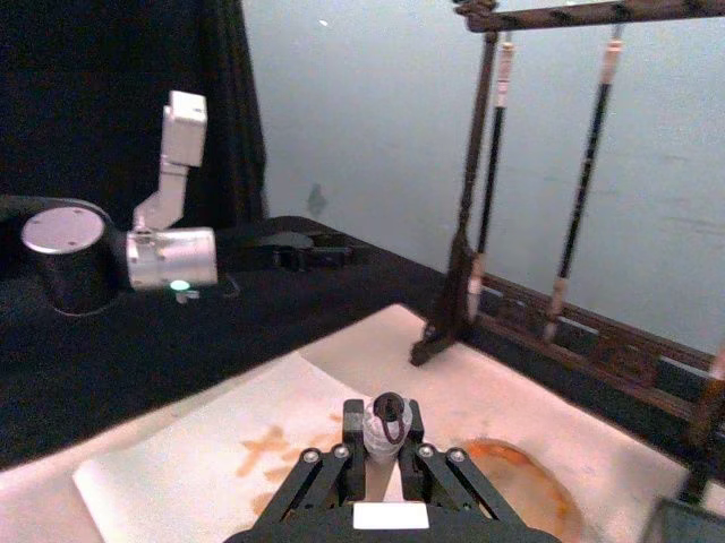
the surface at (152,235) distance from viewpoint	387 millimeters
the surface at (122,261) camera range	387 millimeters
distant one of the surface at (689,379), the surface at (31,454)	The surface at (689,379)
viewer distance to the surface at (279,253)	425 millimeters
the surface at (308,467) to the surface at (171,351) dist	436 millimeters
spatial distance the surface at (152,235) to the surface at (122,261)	35 millimeters
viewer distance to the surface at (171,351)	514 millimeters
